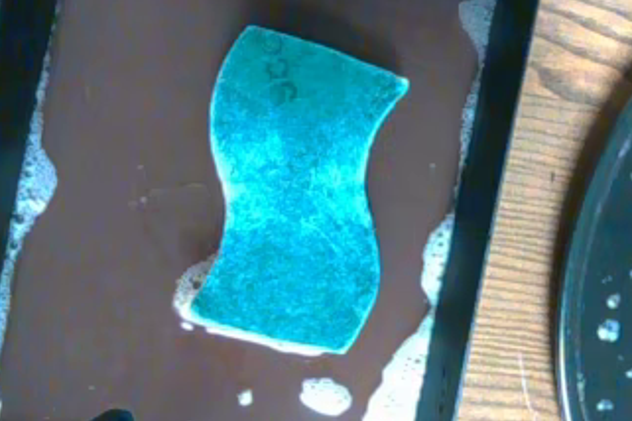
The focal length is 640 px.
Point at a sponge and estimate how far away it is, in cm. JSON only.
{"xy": [292, 189], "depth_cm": 24.8}
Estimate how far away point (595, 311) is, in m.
0.304
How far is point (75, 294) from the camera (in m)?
0.255
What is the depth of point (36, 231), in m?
0.250
